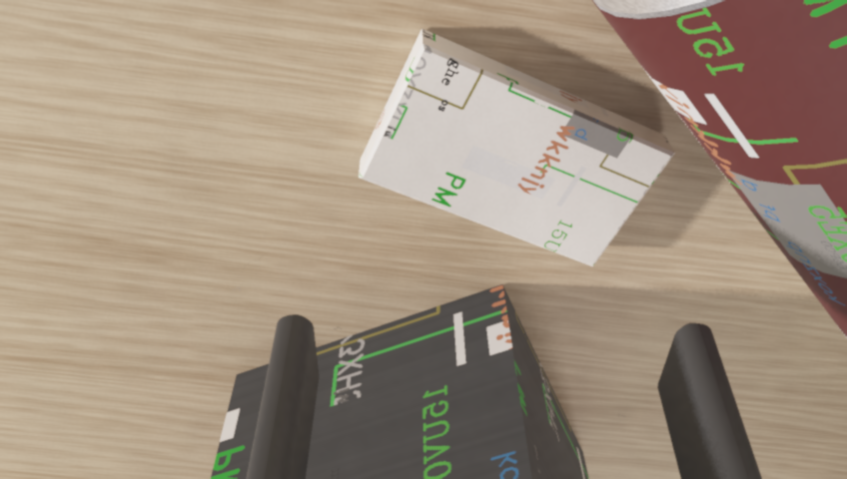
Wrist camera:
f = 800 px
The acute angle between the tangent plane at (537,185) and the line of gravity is 90 deg.
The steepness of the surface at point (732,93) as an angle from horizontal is 46 deg.
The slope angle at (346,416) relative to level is 90 deg.
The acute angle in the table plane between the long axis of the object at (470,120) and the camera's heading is 64 deg.
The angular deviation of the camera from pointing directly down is 35 deg.
